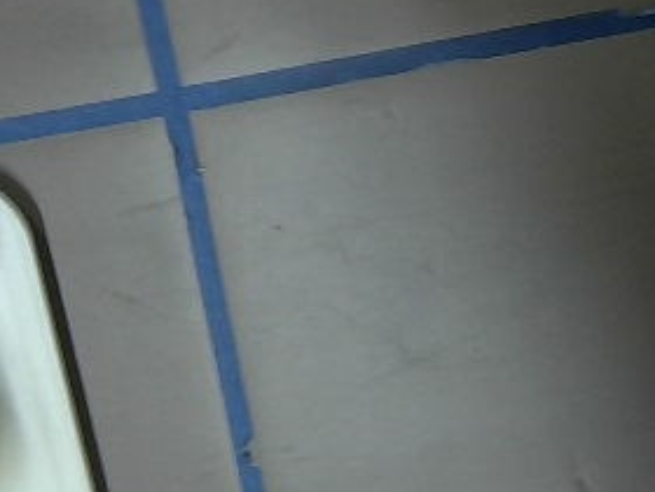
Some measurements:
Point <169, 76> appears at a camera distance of 42.5 centimetres.
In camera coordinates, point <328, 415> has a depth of 46.7 centimetres.
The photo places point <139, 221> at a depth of 44.5 centimetres.
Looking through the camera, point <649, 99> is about 41.6 centimetres away.
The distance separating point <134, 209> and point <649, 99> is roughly 21.0 centimetres.
